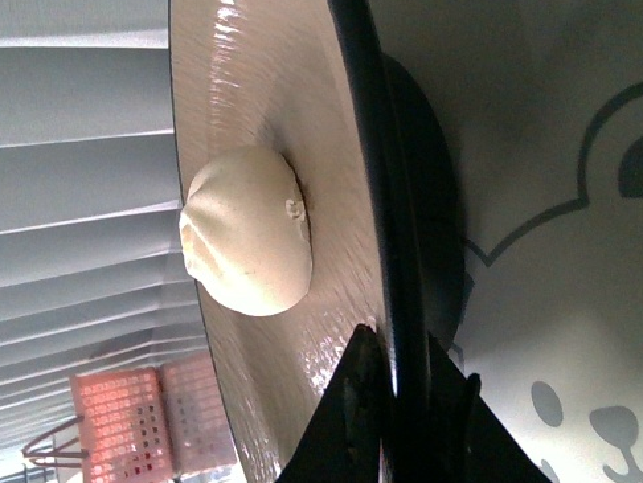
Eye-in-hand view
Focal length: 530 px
The estimated depth of the point at [524, 3] from the camera is 106 millimeters.
The estimated depth of the point at [110, 248] from the camera is 658 millimeters.
The estimated depth of the point at [155, 395] from the camera is 1099 millimeters.
The estimated depth of the point at [52, 308] from the camera is 774 millimeters.
The estimated depth of the point at [232, 334] from the camera is 254 millimeters.
The estimated depth of the point at [118, 439] from the camera is 1032 millimeters.
The point at [637, 342] sits 97 millimeters from the camera.
